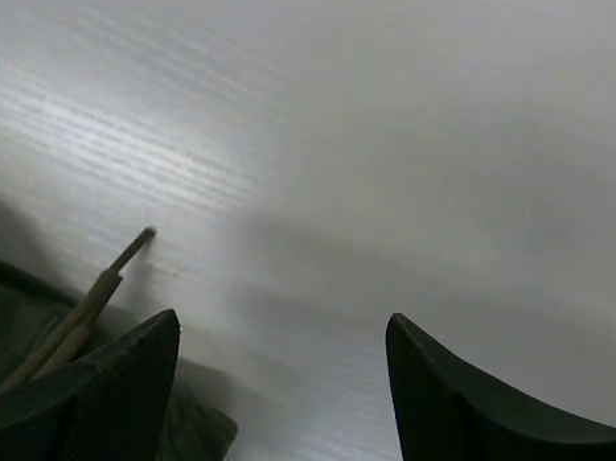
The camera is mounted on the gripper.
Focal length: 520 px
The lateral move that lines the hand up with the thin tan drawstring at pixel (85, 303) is 7 cm to the left.
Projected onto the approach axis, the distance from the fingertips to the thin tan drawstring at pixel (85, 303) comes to 2 cm.
